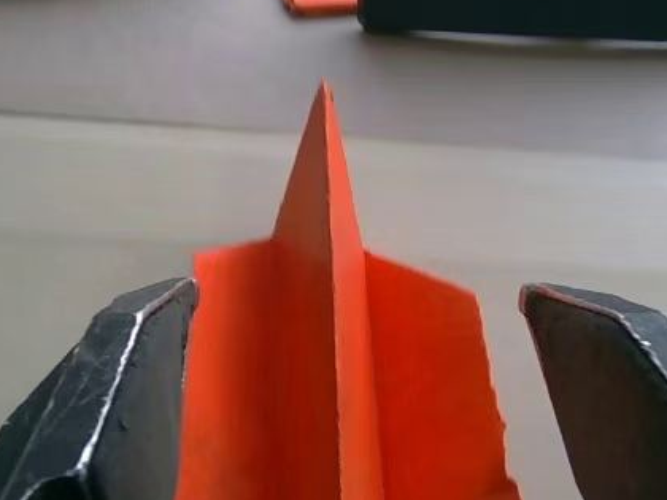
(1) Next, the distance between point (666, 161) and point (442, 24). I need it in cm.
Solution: Roughly 10.6cm.
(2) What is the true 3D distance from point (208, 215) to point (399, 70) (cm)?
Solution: Roughly 10.9cm.
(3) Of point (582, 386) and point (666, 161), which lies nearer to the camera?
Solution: Point (582, 386).
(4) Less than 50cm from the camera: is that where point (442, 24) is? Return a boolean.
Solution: True
